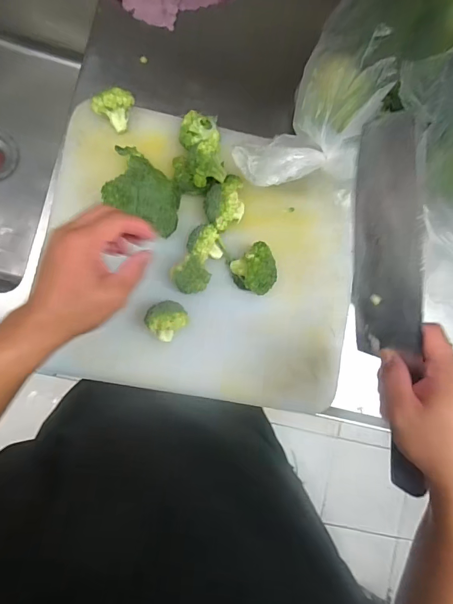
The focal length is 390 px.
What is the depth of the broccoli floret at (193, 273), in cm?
47.4
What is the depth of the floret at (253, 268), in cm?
48.9
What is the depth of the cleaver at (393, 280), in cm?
34.3
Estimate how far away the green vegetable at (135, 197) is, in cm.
45.3
